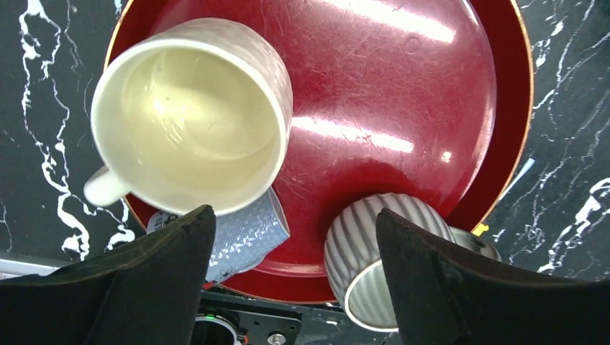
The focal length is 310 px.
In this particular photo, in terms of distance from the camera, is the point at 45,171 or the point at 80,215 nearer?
the point at 45,171

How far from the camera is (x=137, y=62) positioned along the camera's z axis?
13.9 centimetres

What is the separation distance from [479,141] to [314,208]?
0.146 metres

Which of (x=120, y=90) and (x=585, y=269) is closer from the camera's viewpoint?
(x=120, y=90)

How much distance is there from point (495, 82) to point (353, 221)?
0.147 meters

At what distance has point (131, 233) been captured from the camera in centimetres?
27.8

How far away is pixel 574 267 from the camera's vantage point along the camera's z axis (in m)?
0.331

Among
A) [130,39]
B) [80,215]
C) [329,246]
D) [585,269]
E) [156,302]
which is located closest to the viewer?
[156,302]

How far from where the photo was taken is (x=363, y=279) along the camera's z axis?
0.257m

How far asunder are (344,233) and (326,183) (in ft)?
0.163

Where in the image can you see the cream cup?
[190,116]

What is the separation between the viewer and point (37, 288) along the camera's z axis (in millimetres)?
50

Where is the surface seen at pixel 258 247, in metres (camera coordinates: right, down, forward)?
(-0.029, 0.051, 0.219)

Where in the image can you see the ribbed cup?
[375,251]

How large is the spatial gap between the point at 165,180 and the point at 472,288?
0.150m

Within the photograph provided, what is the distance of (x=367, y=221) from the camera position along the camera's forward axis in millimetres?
224

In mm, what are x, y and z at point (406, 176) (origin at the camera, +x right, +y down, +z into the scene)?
(90, 1, 264)

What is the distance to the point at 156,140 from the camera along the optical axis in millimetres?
172

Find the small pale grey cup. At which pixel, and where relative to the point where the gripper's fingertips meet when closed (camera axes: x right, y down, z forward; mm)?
(245, 233), offset (-34, 22, 63)

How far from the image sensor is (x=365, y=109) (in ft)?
0.776
